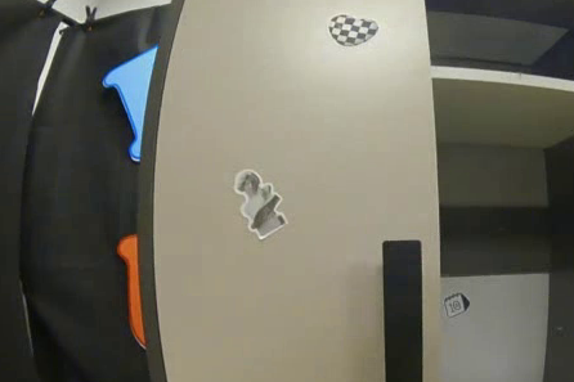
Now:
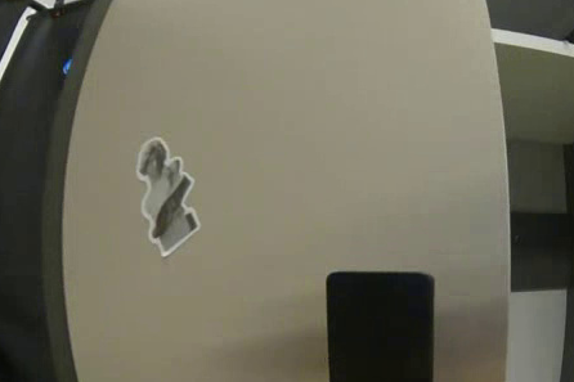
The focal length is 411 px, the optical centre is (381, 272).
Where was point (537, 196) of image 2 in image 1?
[523, 193]
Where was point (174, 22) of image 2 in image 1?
[223, 74]
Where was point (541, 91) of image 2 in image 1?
[510, 111]
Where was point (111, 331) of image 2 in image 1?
[187, 295]
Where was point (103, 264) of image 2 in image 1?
[183, 249]
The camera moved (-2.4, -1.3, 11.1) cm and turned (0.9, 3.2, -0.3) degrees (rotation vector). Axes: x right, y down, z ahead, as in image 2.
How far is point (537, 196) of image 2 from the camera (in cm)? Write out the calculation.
Match in image 1: (523, 193)
Lens distortion: too large to triangulate
Depth ≈ 53.5 cm
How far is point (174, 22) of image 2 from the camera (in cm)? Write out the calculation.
Match in image 1: (223, 74)
Lens distortion: too large to triangulate
Depth ≈ 19.8 cm
